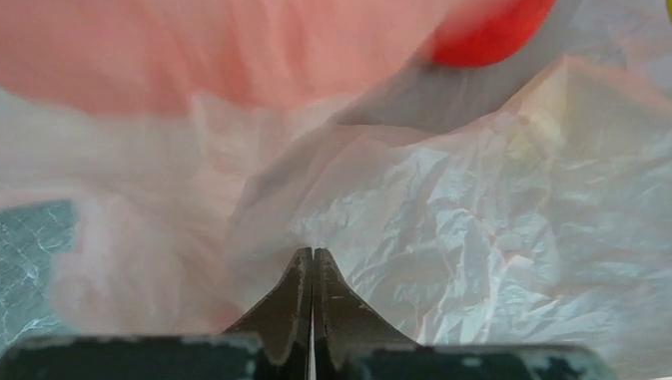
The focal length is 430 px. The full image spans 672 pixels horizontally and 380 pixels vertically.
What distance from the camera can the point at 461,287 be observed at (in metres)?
0.191

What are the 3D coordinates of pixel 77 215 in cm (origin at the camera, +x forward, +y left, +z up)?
(18.7, 11.5, -1.2)

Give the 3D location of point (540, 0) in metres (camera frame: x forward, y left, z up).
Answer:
(0.207, -0.095, 0.088)

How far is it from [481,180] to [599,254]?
7.5 centimetres

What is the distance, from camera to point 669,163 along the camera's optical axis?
0.218 meters

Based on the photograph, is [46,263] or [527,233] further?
[527,233]

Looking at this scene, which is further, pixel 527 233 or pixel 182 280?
pixel 527 233

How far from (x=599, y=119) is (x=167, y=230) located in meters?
0.213

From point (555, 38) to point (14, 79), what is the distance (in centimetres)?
26.6

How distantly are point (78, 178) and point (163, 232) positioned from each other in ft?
0.151

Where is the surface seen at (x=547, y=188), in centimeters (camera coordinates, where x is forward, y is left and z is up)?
(21.2, -10.2, 0.1)

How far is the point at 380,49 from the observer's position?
0.214 metres

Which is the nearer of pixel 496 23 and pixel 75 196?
pixel 75 196

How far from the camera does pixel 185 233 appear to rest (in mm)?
185

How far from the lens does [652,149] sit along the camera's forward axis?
0.718 feet

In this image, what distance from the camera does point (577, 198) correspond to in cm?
21.6

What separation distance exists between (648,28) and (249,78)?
0.212 m

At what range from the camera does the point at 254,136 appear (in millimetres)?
200

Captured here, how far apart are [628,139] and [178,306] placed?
228 mm

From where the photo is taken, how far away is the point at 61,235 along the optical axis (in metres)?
0.184

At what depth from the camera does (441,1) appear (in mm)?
212
